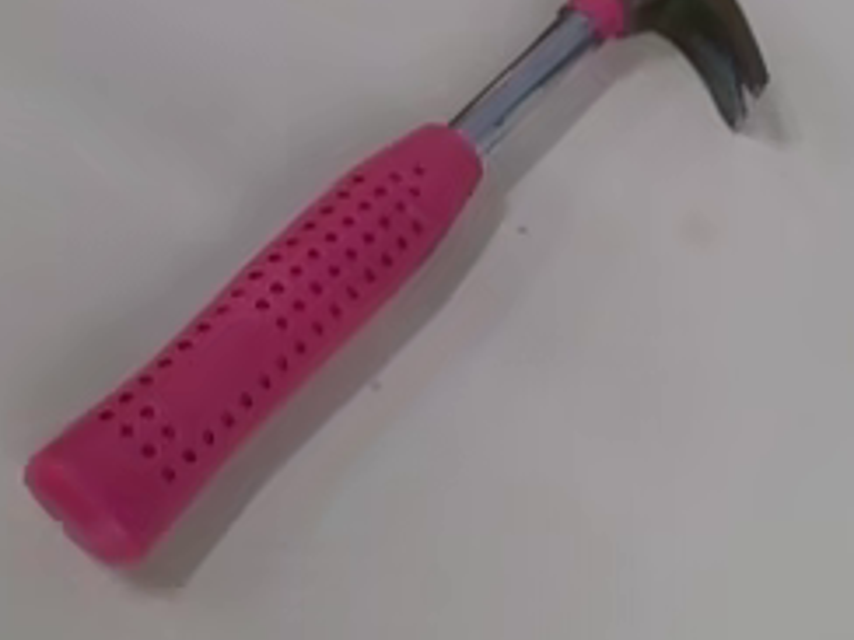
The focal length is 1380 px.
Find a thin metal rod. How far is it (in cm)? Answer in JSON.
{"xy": [572, 40], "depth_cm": 27.8}
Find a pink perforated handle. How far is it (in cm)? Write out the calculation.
Location: (134, 459)
Edge pixels: (221, 291), (310, 380)
Size in pixels = sqrt((310 - 221)^2 + (380 - 291)^2) = 126 px
Actual size: about 2.1 cm
Depth = focal length * actual size / size in pixels = 1380 * 2.1 / 126 = 23.0 cm
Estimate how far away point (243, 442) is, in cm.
22.6
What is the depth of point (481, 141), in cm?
26.6
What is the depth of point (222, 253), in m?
0.250
